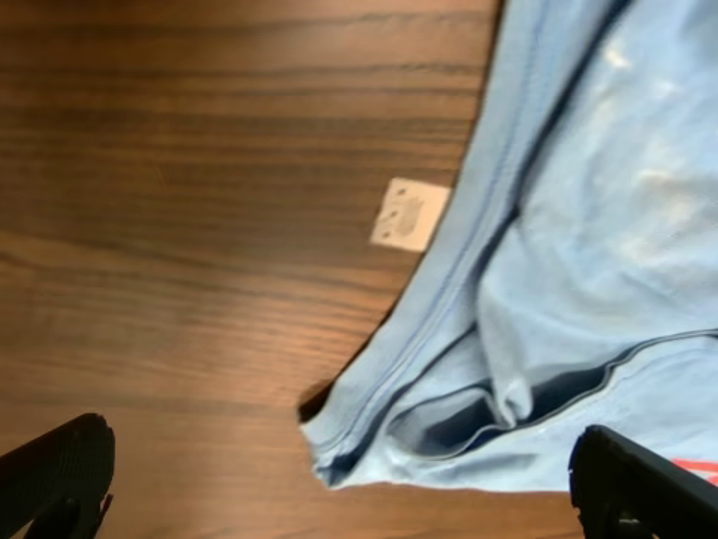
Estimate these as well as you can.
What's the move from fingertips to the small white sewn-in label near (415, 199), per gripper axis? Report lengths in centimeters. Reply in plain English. To get to the small white sewn-in label near (415, 199): 2.6 centimeters to the right, 1.7 centimeters up and 10.1 centimeters forward.
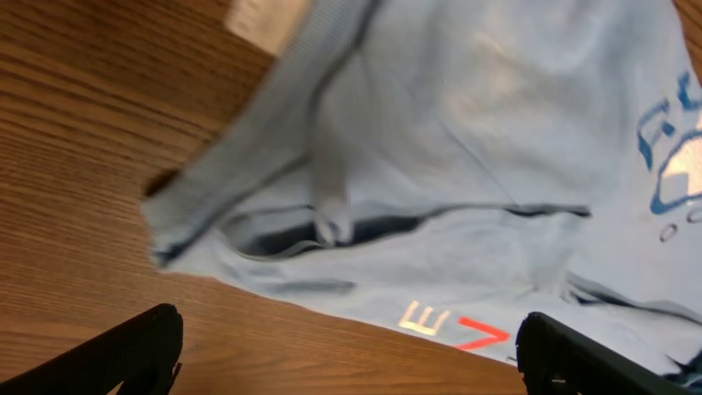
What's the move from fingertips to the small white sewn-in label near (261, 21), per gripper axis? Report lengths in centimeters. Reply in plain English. To get to the small white sewn-in label near (261, 21): 3.5 centimeters to the left, 7.3 centimeters up and 8.5 centimeters forward.
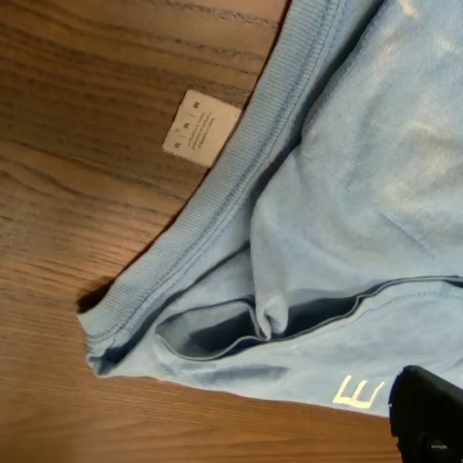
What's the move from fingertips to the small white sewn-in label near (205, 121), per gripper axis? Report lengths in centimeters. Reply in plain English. To get to the small white sewn-in label near (205, 121): 0.4 centimeters to the right, 3.9 centimeters up and 9.5 centimeters forward.
